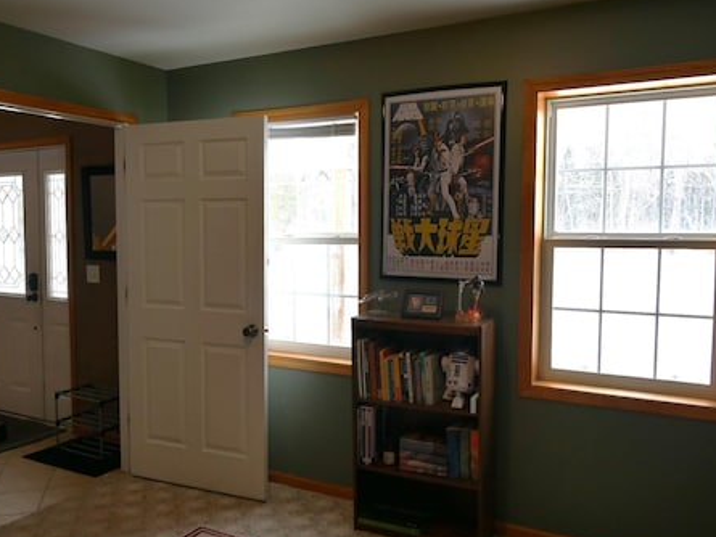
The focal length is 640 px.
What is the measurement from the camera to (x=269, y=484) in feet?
11.7

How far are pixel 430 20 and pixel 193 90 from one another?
1.60 metres

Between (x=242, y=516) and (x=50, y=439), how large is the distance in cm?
189

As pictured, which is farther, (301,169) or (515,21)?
(301,169)

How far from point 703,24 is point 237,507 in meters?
3.10

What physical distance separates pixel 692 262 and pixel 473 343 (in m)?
0.99

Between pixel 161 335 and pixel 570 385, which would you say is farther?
pixel 161 335

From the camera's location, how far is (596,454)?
287cm

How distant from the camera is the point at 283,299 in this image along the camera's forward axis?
372 centimetres

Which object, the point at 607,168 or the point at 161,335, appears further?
the point at 161,335

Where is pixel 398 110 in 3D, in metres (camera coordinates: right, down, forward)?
(0.20, -0.80, 3.22)

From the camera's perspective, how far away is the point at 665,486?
2.74 metres

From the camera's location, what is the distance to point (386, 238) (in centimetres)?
327

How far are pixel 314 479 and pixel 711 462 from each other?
6.42ft

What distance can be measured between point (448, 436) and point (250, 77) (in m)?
2.26

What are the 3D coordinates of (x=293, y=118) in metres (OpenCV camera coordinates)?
(-0.36, -0.84, 3.52)

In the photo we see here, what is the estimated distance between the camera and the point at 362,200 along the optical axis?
333 centimetres

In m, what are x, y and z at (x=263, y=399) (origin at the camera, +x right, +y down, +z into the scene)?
(-0.50, 0.69, 3.33)

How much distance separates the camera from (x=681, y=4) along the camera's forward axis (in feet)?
8.62

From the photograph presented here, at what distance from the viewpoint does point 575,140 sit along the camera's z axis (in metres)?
2.95

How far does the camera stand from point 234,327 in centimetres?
338
